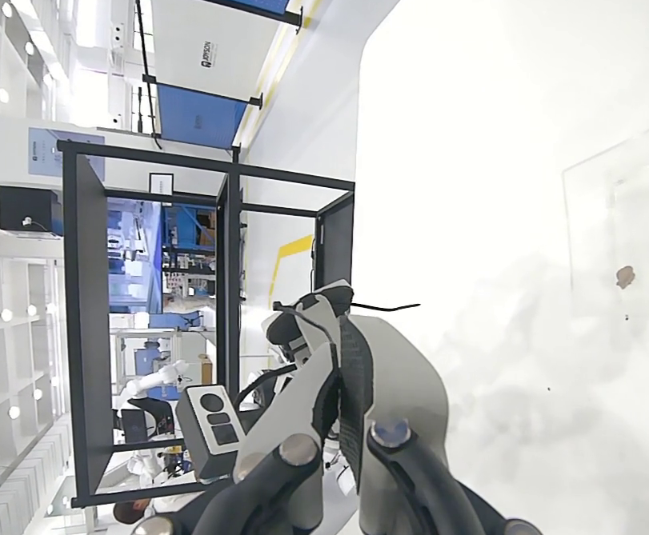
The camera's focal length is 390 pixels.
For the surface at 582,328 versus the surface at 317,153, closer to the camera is the surface at 582,328.
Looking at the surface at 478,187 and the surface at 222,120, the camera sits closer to the surface at 478,187.
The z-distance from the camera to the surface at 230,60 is 3.87 m.
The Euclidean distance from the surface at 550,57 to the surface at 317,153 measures 2.60 m.
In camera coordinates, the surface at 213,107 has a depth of 4.56 m.
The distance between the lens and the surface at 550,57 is 0.30 m.
